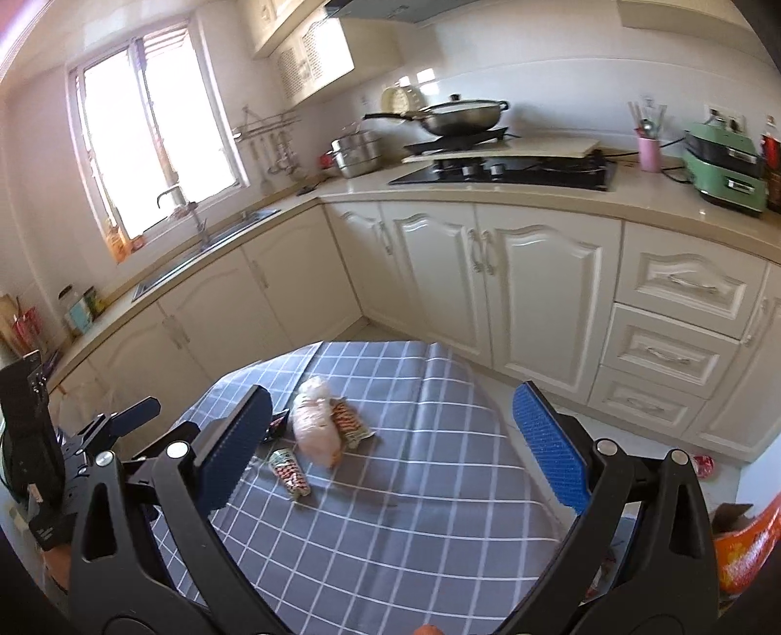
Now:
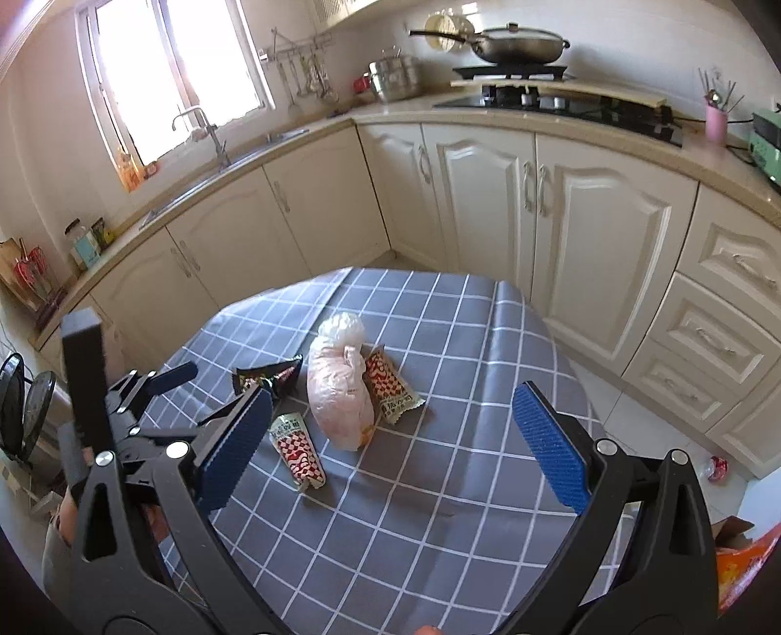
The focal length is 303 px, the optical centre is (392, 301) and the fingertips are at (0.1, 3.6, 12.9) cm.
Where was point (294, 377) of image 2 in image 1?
[284, 424]
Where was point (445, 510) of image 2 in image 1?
[392, 502]
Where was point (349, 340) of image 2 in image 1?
[321, 395]
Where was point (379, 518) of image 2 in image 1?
[348, 512]
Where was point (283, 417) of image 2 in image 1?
[278, 452]
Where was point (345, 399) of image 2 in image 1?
[318, 430]
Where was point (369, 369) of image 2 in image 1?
[335, 413]
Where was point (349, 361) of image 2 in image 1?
[321, 408]
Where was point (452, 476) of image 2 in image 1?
[396, 479]
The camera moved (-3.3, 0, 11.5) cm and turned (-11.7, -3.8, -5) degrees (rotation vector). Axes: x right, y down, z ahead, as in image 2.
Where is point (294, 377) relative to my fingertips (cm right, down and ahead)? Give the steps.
Match in image 1: (284, 424)
Lens distortion: too large to triangulate
Depth ≈ 27.5 cm
Right of the camera ≈ -9.5 cm
Down from the camera ≈ 7.4 cm
Offset = (right, down, depth) − fingertips = (-9.5, 7.4, 27.5) − (0.1, 3.6, 12.9) = (-9.6, 3.8, 14.6) cm
Between the fingers? no
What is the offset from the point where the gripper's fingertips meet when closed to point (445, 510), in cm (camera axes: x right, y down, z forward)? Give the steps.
Match in image 1: (392, 502)
Lens distortion: large, but it has little effect on this depth
Without the rotation = (392, 502) rotated by (11.7, 3.8, 5) degrees = (398, 423)
Disparity in y = 423 − 510 = -87 px
Pixels from centre = 423 − 301 = 122 px
Depth = (focal length × move down − pixels from centre × move ahead) ÷ disparity = (303 × 0 − 122 × 11.5) ÷ (-87) = (0 − 1403) ÷ (-87) = -1403 ÷ (-87) = 16.1 cm
Right of the camera ≈ 3.5 cm
Down from the camera ≈ 13.7 cm
Offset = (right, down, depth) − fingertips = (3.5, 13.7, 16.1) − (0.1, 3.6, 12.9) = (3.4, 10.1, 3.2) cm
Between the fingers? no
